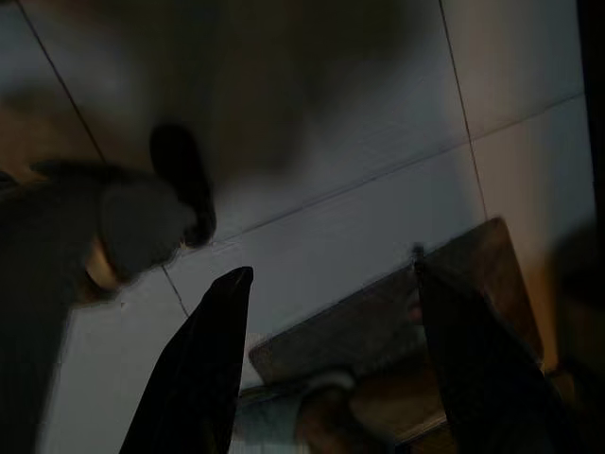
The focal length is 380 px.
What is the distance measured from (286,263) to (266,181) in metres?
0.148

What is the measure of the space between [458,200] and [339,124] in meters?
0.267

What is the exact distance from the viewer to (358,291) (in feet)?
2.292

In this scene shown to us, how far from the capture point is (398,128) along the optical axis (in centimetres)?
63.2

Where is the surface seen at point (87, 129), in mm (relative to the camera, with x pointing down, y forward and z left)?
(-130, 546, 309)

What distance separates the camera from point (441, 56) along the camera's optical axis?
61.5 centimetres

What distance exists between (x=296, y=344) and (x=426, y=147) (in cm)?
42.3

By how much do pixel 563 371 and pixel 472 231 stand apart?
0.460 metres

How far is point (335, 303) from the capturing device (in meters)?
0.696

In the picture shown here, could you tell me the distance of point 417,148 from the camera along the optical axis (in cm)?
64.9

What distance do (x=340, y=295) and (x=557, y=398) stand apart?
2.083 ft

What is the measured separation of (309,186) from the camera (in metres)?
0.632

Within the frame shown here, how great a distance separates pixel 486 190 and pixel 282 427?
56.7cm

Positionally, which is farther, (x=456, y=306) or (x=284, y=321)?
(x=284, y=321)

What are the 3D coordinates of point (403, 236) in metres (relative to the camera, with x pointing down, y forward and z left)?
(0.031, 0.689, -0.182)

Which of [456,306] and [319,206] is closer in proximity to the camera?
[456,306]

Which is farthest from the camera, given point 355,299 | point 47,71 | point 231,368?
point 355,299

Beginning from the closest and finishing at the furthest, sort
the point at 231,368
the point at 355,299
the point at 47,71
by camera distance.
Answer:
1. the point at 231,368
2. the point at 47,71
3. the point at 355,299

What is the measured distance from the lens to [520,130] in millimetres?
681

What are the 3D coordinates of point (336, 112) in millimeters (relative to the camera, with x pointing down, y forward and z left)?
(-172, 607, -53)

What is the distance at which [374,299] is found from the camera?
0.708 meters

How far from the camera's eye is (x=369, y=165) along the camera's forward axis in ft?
2.102

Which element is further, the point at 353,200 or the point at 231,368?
the point at 353,200
